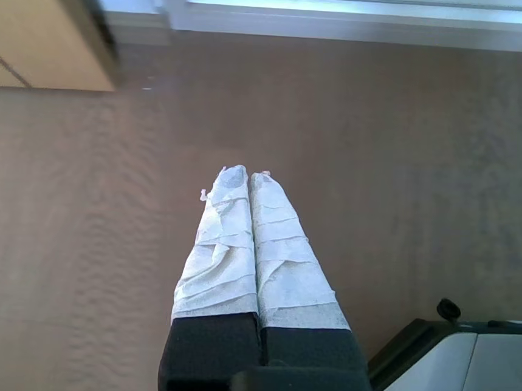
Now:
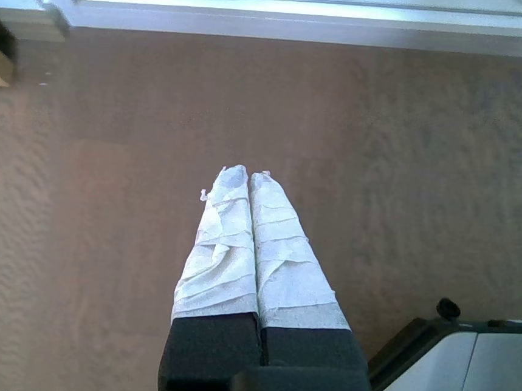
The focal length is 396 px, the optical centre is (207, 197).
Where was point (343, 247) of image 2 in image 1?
[464, 252]
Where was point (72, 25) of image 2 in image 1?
[175, 28]
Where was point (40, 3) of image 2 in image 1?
[153, 6]
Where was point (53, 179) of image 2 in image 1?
[162, 186]
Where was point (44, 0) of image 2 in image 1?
[158, 4]
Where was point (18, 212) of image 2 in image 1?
[128, 220]
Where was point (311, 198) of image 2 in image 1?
[429, 203]
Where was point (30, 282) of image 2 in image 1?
[144, 292]
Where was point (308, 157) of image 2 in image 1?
[424, 161]
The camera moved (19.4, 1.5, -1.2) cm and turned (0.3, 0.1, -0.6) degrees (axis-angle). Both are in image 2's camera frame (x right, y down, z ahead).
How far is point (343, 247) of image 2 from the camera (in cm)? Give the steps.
Match in image 1: (464, 252)
Lens distortion: small
Corrected for the turn = (464, 252) rotated by (-0.3, -0.1, 0.6) degrees = (463, 257)
Parallax in x = 463 - 343 = 120 px
Pixels from centre = 463 - 207 = 256 px
Depth = (focal length * move right - pixels from centre * move ahead) / parallax = (396 * 19.4 - 256 * (-1.2)) / 120 = (7682.4 - (-307.2)) / 120 = 7989.6 / 120 = 66.6 cm
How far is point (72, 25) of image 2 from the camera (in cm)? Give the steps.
Match in image 1: (175, 28)
Lens distortion: small
Corrected for the turn = (175, 28) rotated by (-0.3, -0.1, 0.6) degrees = (176, 30)
Parallax in x = 176 - 72 = 104 px
Pixels from centre = 176 - 207 = -31 px
Depth = (focal length * move right - pixels from centre * move ahead) / parallax = (396 * 19.4 - (-31) * (-1.2)) / 104 = (7682.4 - 37.2) / 104 = 7645.2 / 104 = 73.5 cm
